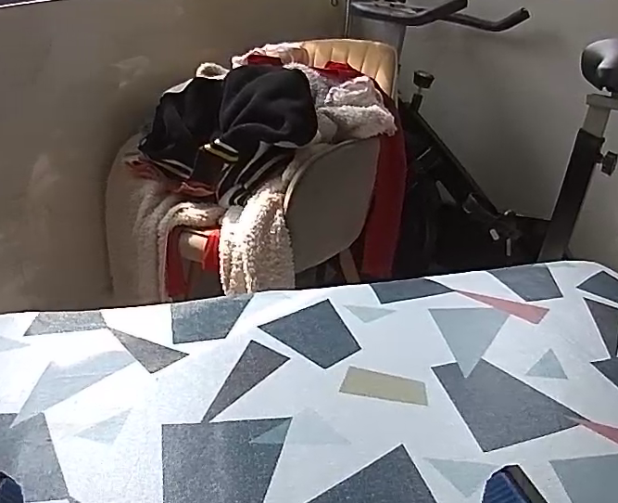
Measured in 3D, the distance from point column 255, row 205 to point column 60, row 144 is 0.553 m.
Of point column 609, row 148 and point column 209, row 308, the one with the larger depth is point column 609, row 148.
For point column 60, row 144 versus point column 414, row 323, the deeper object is point column 60, row 144.
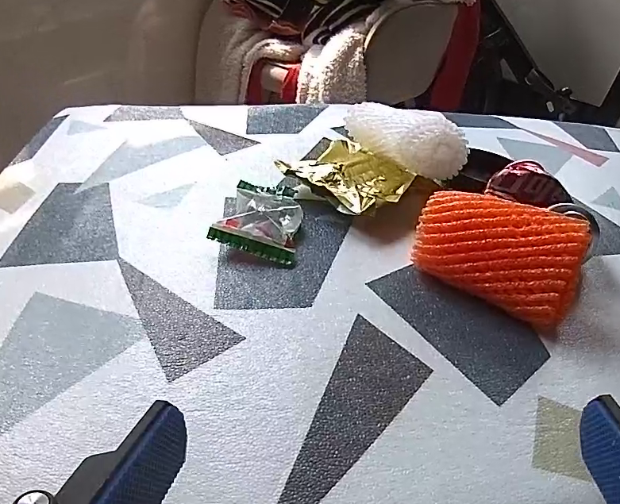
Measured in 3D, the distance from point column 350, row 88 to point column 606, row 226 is 0.613 m.
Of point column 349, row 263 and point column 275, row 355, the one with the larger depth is point column 349, row 263.
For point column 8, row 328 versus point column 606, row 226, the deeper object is point column 606, row 226.
